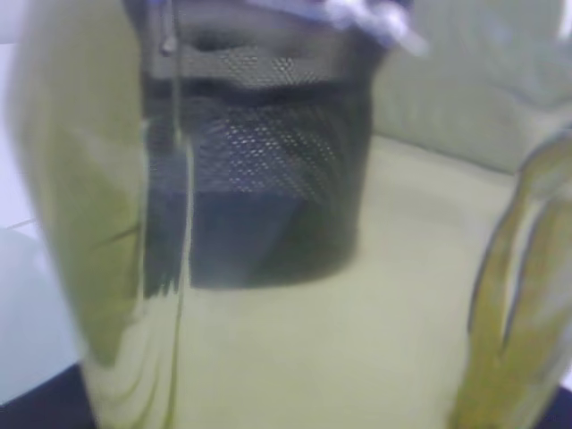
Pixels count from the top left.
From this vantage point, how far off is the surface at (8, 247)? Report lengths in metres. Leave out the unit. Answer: 0.240
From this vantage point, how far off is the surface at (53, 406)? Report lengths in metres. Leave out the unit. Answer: 0.067
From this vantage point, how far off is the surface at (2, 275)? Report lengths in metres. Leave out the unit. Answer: 0.215
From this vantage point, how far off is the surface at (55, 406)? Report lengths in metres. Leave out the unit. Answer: 0.067
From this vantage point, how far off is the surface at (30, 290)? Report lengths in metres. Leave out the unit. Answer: 0.207
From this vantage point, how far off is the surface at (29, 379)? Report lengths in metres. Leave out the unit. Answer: 0.164
